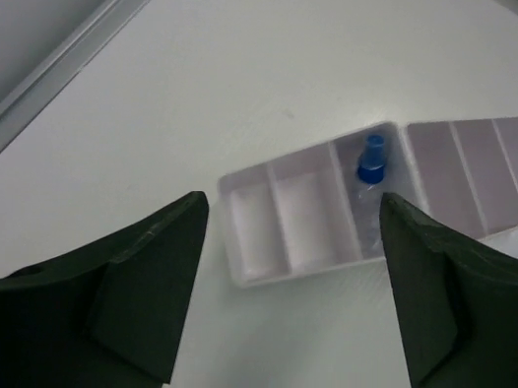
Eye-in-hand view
(1) Work out how far the gripper fingertips are from the organiser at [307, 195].
Solution: 16.1 centimeters
